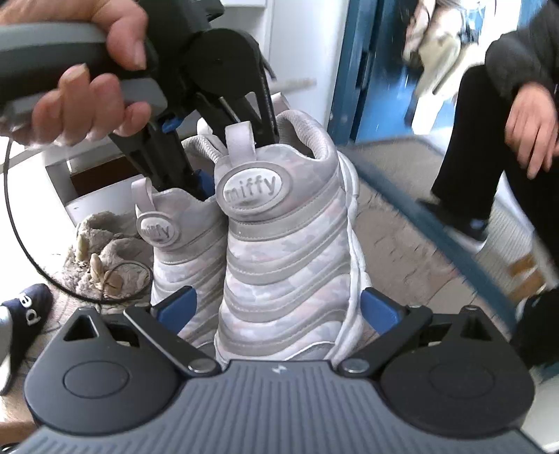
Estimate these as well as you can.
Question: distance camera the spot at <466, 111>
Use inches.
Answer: About 15.0 in

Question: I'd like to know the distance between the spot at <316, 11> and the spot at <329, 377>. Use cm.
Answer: About 63.9 cm

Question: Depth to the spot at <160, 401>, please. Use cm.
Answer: About 4.1 cm

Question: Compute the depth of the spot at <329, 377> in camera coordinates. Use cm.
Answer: About 5.2 cm

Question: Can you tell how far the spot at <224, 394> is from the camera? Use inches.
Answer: About 1.8 in

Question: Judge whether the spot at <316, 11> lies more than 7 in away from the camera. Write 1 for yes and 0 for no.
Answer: 1

